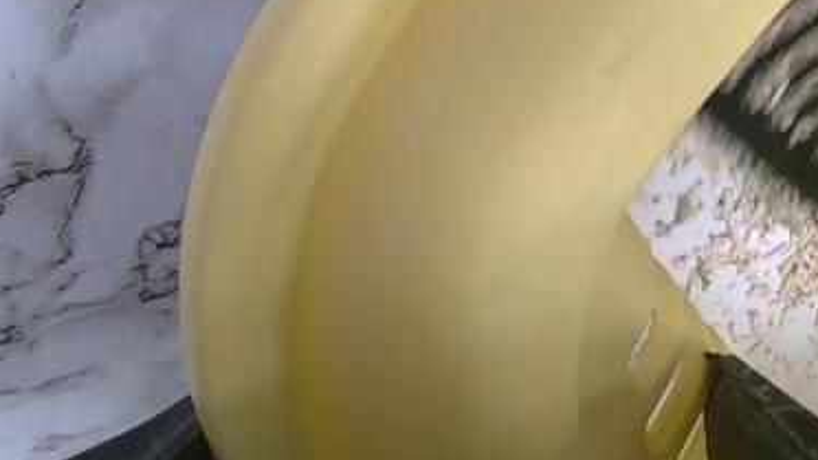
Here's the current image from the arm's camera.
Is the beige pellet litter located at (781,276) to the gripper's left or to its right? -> Looks like right.
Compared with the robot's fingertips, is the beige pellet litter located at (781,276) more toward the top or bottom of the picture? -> The beige pellet litter located at (781,276) is closer to the top edge than the robot's fingertips.
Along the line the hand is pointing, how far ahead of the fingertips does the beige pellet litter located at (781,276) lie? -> That'd be 9.4 centimetres.
